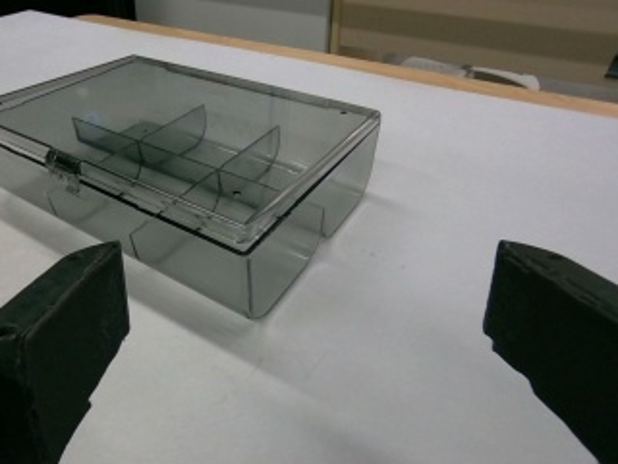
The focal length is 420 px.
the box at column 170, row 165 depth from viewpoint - 251 millimetres
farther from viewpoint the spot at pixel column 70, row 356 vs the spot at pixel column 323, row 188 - the spot at pixel column 323, row 188
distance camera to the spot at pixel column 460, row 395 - 151 millimetres
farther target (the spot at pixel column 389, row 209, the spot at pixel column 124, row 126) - the spot at pixel column 124, row 126
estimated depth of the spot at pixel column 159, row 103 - 280 millimetres
